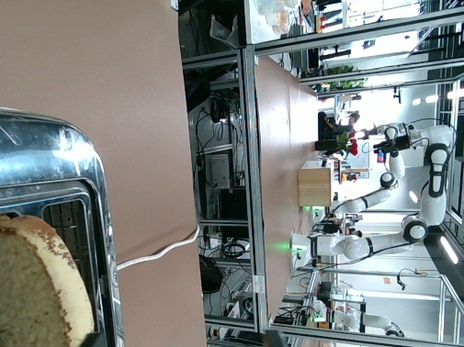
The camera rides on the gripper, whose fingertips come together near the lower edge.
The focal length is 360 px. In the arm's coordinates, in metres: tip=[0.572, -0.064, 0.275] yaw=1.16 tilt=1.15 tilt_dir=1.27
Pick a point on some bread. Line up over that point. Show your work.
Bread: pixel (29, 307)
Going straight down, the gripper lands at: (81, 327)
Offset right in the image ≈ -0.015 m
Offset up in the image ≈ 0.013 m
Image right, in the arm's axes = (cos(yaw), sin(yaw)) = (cos(1.16), sin(1.16)) = (0.399, 0.917)
Image up, in the arm's axes = (-sin(yaw), cos(yaw)) = (-0.917, 0.399)
Move = offset right × image right + offset up × image up = -0.015 × (0.399, 0.917) + 0.013 × (-0.917, 0.399) = (-0.018, -0.009) m
New position = tip + move = (0.572, -0.064) + (-0.018, -0.009) = (0.554, -0.073) m
Distance to move = √((-0.018)² + (-0.009)²) = 0.02012 m
Lined up already (within 0.02 m)? 0.02012 ≥ 0.02, so no
